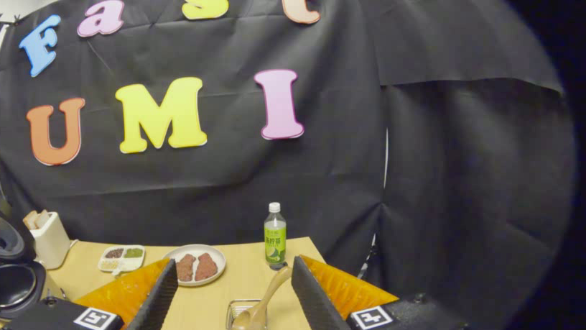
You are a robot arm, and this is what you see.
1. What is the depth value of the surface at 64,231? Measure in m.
0.507 m
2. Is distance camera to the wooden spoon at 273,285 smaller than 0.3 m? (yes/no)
no
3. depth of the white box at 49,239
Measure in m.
0.382 m
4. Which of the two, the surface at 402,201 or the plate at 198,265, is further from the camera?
the surface at 402,201
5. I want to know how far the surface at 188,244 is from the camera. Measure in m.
0.857 m
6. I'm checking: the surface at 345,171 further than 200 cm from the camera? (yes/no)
no
